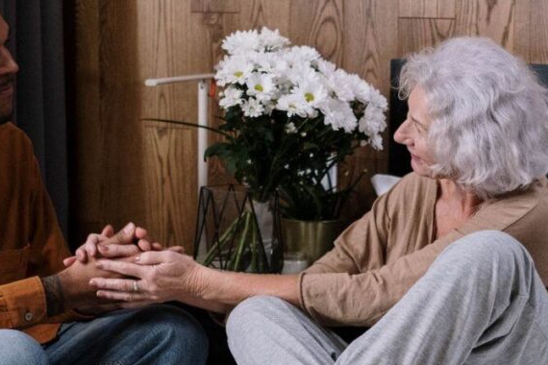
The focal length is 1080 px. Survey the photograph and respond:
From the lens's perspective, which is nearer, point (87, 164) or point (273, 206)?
point (273, 206)

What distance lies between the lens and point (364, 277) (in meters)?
1.96

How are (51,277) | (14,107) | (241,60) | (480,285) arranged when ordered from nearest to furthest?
(480,285)
(51,277)
(241,60)
(14,107)

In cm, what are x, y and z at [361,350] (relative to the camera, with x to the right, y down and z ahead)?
(13, 25, 163)

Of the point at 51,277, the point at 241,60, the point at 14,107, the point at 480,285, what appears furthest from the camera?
the point at 14,107

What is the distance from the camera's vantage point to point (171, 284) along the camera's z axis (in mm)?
2052

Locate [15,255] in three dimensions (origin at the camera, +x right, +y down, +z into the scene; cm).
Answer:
(-52, 15, 213)

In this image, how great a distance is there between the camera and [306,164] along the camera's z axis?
2.38 meters

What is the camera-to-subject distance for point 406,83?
212cm

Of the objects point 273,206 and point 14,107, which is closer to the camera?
point 273,206

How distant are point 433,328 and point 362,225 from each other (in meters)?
0.55

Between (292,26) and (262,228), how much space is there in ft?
2.21

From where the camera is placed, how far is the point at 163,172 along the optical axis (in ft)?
9.85

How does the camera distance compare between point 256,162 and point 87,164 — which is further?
point 87,164

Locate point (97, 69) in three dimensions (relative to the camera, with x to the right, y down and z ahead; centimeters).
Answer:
(-50, -32, 306)

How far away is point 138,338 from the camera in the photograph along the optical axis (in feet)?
6.71

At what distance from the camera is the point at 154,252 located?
2072 mm

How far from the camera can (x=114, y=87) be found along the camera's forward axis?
9.98ft

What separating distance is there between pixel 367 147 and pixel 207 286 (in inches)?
31.7

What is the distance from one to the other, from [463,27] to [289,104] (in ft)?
1.90

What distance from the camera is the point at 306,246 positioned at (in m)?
2.49

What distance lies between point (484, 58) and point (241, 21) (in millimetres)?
1000

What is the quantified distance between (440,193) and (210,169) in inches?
37.0
